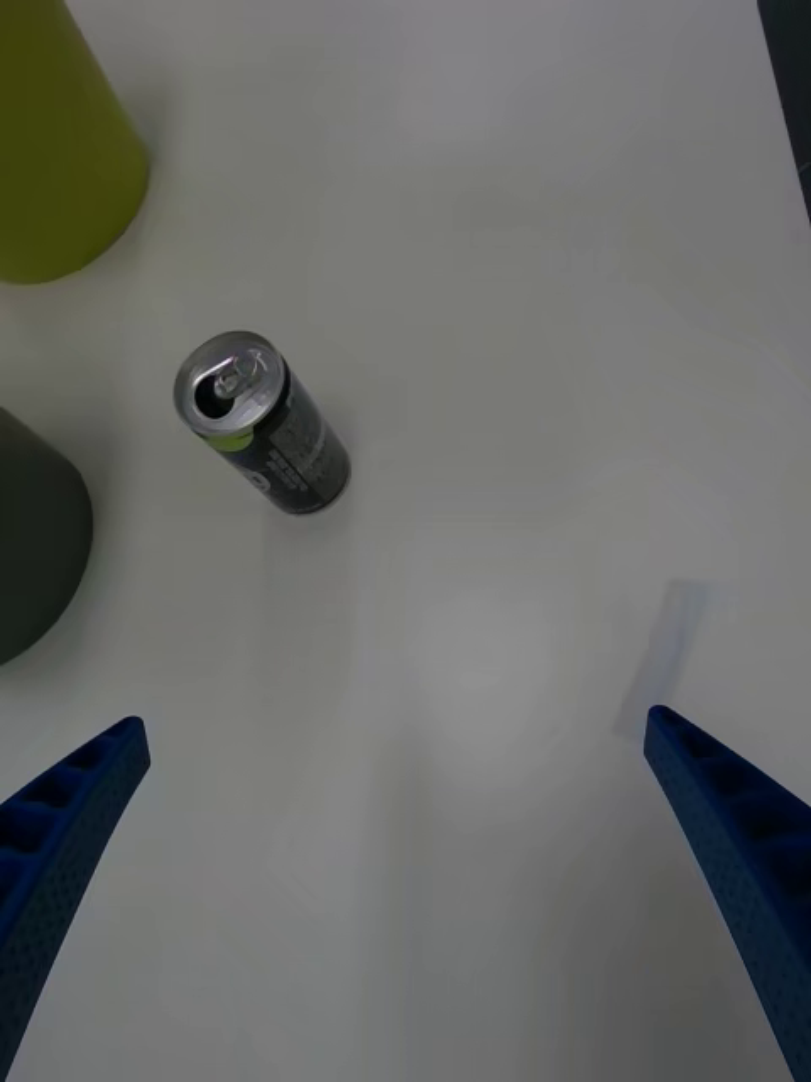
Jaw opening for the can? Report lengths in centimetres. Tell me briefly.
Something like 4.7 cm.
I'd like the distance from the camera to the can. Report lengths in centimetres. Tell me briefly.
28.8 cm.
